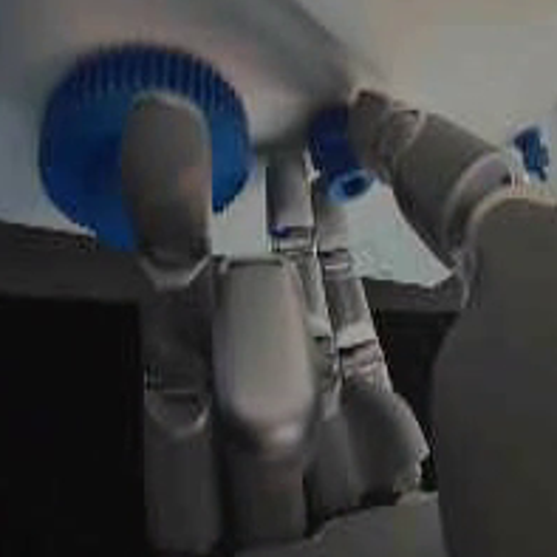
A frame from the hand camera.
Q: Looking at this photo, what's the depth of the surface at (368, 40)?
A: 9.5 centimetres
Q: How far off is the surface at (368, 40) from the surface at (286, 69)?
A: 2.4 centimetres
Q: What distance is there between the surface at (122, 40) and the surface at (221, 46)?
A: 2.5 centimetres
Q: In this image, which is closer: the surface at (122, 40) or the surface at (244, 165)?
A: The surface at (122, 40)
Q: What's the depth to the surface at (394, 24)?
A: 9.0 centimetres
Q: Report the depth value at the surface at (286, 69).
A: 10.3 centimetres
Q: what depth is the surface at (190, 38) at
A: 8.9 centimetres
Q: Depth estimate for the surface at (221, 46), please.
A: 9.3 centimetres
